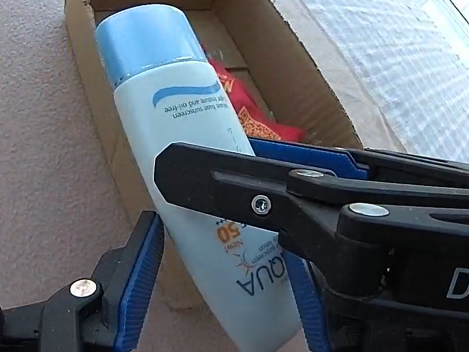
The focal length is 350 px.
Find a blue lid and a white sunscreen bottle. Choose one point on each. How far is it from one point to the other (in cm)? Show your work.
Blue lid: pixel (140, 38), depth ≈ 11.7 cm
White sunscreen bottle: pixel (169, 97), depth ≈ 11.3 cm
Gap in the image plane ≈ 2.4 cm
Depth gap = 11.7 - 11.3 = 0.4 cm
Total distance = √(gap in the image plane² + depth gap²) = √(2.4² + 0.4²) = 2.4 cm
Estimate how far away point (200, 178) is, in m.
0.09
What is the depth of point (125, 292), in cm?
7.5
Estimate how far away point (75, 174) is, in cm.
21.2
